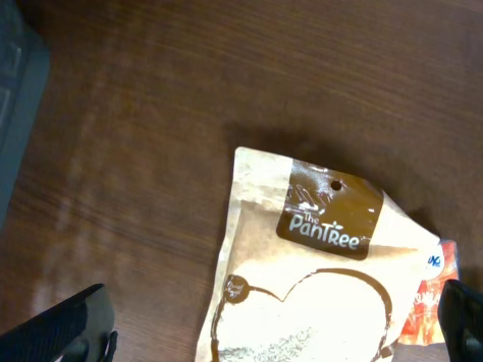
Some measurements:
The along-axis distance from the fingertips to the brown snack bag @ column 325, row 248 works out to 12.9 centimeters.
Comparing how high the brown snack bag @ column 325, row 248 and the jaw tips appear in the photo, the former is higher.
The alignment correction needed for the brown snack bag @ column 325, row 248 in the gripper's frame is 3.6 centimeters right and 7.9 centimeters down.
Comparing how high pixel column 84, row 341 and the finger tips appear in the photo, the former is lower.
